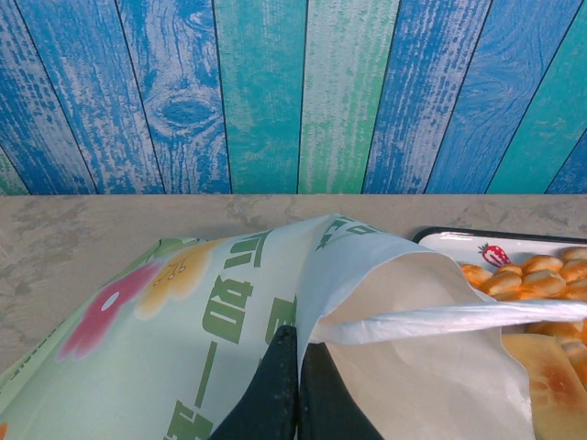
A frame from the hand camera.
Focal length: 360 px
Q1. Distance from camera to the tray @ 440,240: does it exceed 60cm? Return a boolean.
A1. False

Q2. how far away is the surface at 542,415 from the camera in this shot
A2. 26.0cm.

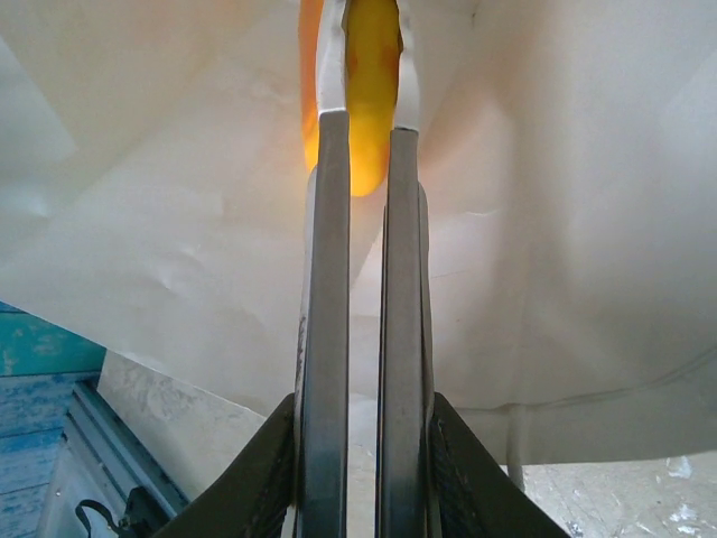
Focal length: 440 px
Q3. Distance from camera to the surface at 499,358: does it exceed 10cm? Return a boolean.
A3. True

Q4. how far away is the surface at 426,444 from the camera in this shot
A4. 7.8cm.

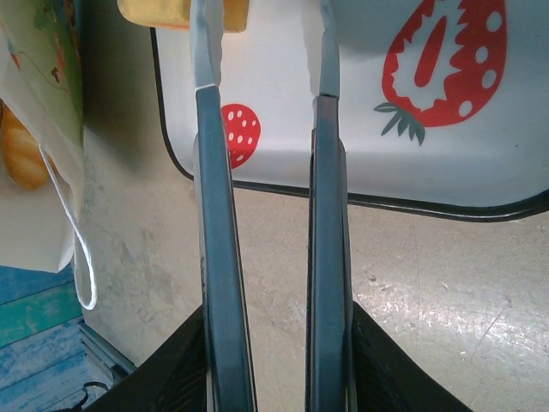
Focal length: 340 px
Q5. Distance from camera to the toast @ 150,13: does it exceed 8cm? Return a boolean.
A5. True

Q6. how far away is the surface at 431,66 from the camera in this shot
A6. 13.4cm.

